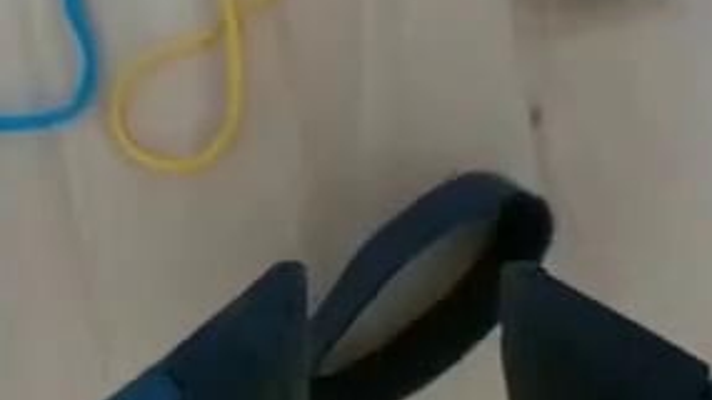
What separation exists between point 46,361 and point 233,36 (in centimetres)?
7.4

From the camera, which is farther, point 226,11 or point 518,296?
point 226,11

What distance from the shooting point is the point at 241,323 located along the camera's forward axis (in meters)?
0.09

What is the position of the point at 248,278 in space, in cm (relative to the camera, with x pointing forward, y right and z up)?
(16.2, -2.2, -1.6)

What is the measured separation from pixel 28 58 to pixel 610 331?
117 mm

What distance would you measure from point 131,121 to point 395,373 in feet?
0.23

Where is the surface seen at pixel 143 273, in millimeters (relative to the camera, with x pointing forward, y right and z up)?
(159, -42, -15)

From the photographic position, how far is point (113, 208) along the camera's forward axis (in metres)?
0.16

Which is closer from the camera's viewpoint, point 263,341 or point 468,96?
point 263,341

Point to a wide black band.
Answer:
[425, 281]

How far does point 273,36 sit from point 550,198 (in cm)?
6.6

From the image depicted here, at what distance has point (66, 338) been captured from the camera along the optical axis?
158 millimetres

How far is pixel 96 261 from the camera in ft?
0.52

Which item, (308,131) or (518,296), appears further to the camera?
(308,131)

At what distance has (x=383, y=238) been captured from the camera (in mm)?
159

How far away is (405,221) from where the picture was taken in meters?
0.16

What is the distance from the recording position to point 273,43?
0.515ft

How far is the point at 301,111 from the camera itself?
15.9cm
